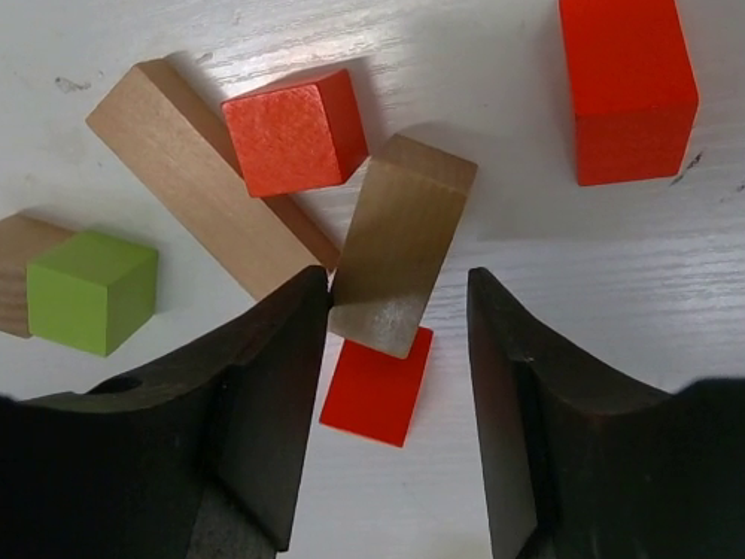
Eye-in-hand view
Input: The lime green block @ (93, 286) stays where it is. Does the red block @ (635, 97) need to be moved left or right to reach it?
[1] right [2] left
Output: 2
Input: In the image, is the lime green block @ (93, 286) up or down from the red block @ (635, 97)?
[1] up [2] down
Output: 2
